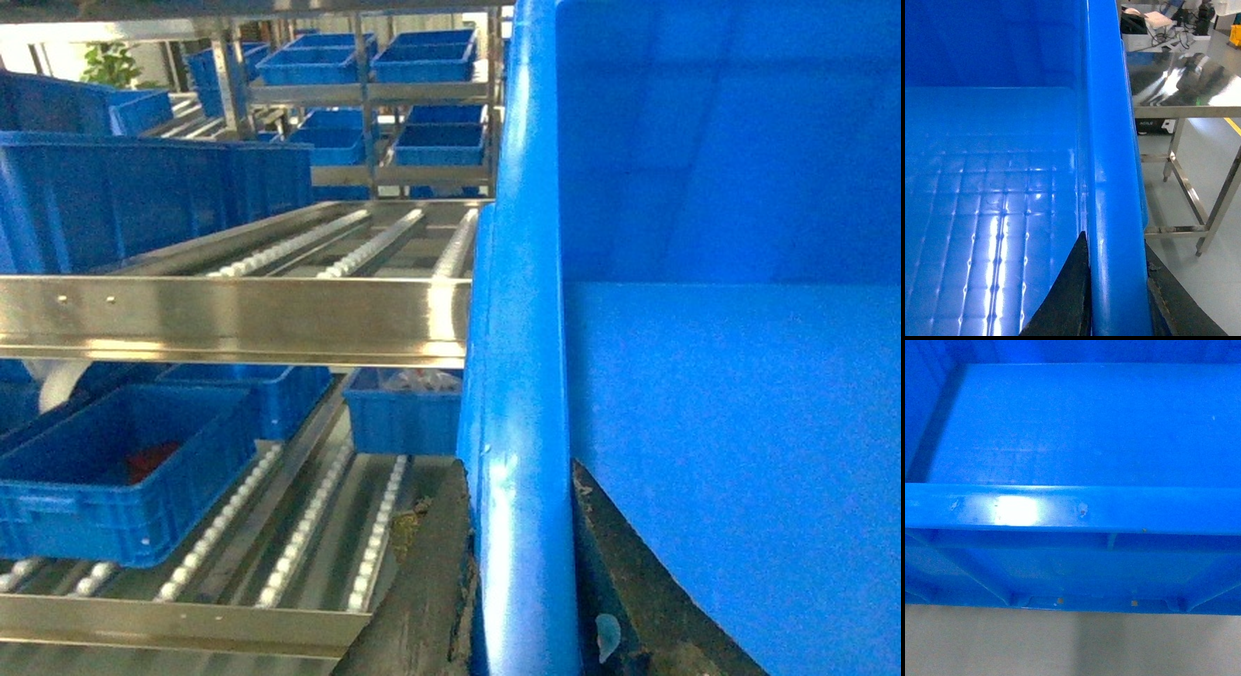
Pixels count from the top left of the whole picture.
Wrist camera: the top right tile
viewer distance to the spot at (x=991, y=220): 25.1 cm
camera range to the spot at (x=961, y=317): 21.1 cm
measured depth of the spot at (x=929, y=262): 23.5 cm
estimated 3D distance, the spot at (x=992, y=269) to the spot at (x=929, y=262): 5.4 cm
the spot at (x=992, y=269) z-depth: 23.0 cm
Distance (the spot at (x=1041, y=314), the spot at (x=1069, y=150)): 22.3 cm
